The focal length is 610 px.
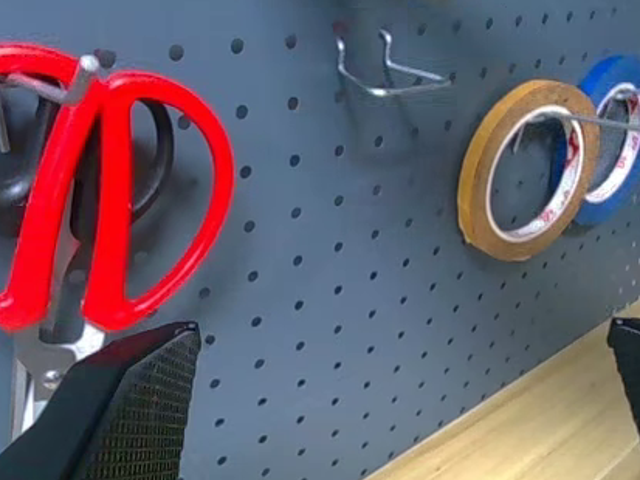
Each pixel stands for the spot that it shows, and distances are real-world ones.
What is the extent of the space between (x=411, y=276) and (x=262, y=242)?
10.2cm

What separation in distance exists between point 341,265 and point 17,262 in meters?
0.15

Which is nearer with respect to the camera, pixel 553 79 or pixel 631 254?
pixel 553 79

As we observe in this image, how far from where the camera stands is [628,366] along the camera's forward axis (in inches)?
3.86

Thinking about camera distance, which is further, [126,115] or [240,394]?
[240,394]

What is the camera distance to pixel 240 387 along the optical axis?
284 mm

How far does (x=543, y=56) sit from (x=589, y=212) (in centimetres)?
13.2

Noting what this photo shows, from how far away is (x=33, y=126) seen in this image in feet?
0.61

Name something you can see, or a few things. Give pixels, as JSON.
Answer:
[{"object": "yellow tape ring", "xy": [526, 172]}, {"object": "empty wire hook", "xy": [377, 90]}]

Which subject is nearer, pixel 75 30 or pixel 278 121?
pixel 75 30

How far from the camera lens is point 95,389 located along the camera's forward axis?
0.07m

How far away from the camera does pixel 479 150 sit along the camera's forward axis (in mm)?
312

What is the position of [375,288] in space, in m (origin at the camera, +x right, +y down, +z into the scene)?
(0.029, 0.025, 0.315)

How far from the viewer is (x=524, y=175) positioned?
0.36 meters

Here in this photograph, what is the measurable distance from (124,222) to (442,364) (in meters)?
0.25

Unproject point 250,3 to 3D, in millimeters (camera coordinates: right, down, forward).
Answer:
(-24, -82, 221)

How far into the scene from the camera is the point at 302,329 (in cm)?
29.4

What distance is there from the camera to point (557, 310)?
45.1cm
